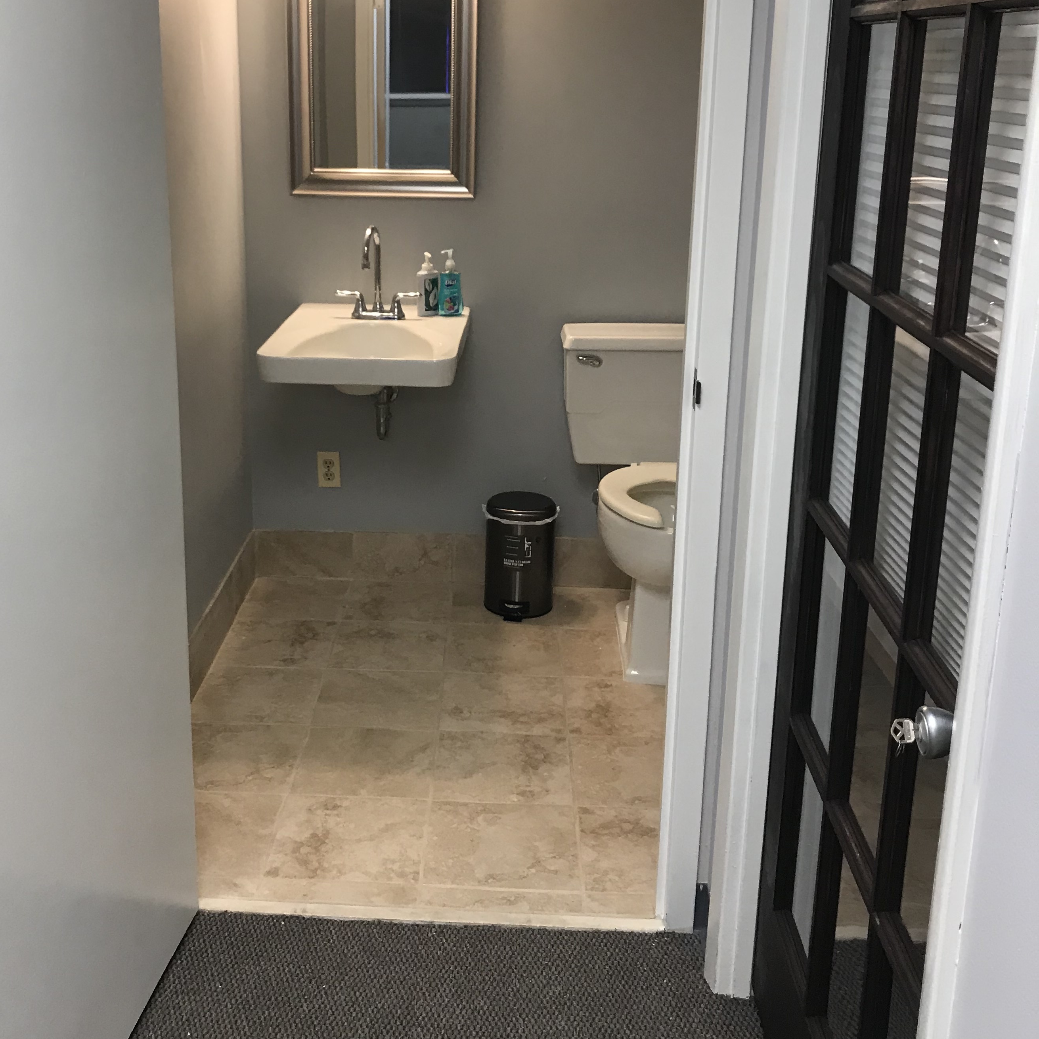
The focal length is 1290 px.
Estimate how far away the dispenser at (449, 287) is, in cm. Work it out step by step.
Edges: (450, 249), (450, 316)
Real size ≈ 19.0 cm
Apparent size = 316 - 249 = 67 px
Depth = focal length · real size / apparent size = 1290 · 19.0 / 67 = 365.8 cm
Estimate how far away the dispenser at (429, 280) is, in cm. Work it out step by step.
Edges: (427, 251), (428, 316)
Real size ≈ 18.2 cm
Apparent size = √((428 - 427)² + (316 - 251)²) = 65 px
Depth = focal length · real size / apparent size = 1290 · 18.2 / 65 = 361.2 cm
